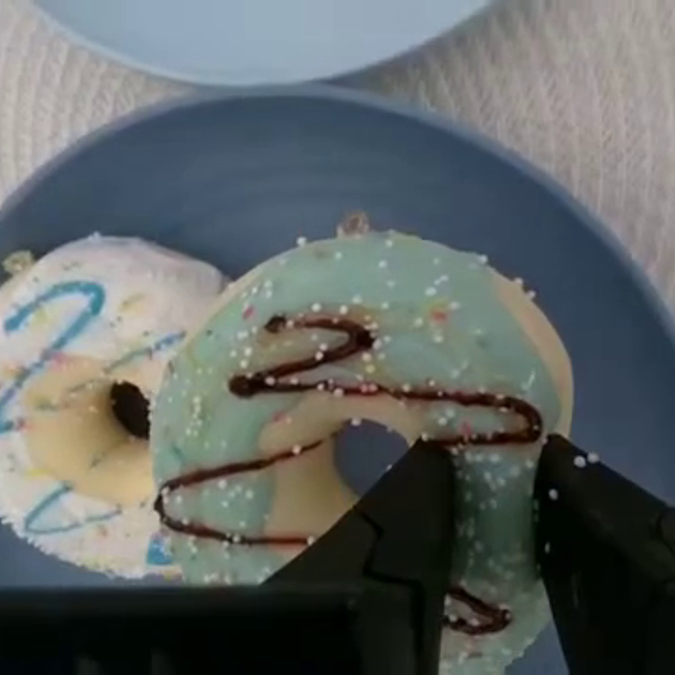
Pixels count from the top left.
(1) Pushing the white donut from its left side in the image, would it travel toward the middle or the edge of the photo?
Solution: the middle
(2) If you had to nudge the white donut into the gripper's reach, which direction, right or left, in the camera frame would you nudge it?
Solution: right
